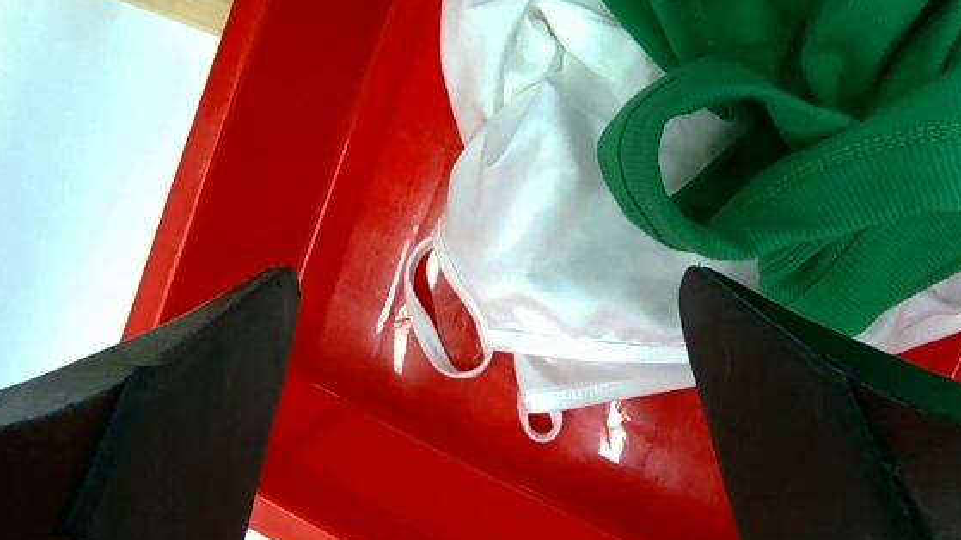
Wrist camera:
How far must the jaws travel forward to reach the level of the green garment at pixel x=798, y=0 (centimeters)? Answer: 10.9 centimeters
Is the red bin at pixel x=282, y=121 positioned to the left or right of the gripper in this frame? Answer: left
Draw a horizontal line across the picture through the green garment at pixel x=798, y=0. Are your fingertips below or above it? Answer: below
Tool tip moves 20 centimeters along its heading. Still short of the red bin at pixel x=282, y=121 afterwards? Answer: no
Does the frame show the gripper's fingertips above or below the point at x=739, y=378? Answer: above
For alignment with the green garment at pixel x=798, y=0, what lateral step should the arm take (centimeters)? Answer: 10.2 centimeters to the right
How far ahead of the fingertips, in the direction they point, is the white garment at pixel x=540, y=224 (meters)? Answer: 0.062 meters
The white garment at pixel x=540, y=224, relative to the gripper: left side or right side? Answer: right
